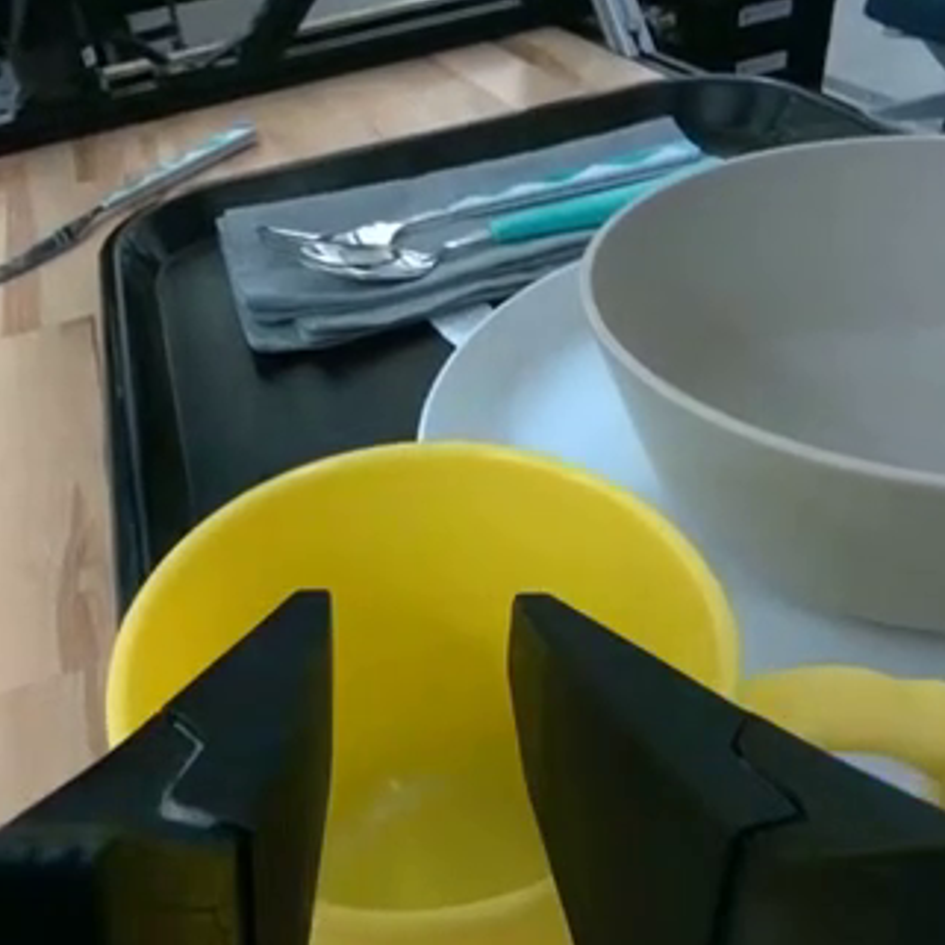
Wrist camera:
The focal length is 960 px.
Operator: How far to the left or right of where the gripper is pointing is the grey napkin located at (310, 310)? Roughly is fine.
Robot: 0.02 m left
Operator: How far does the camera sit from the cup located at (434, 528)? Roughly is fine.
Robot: 0.18 m
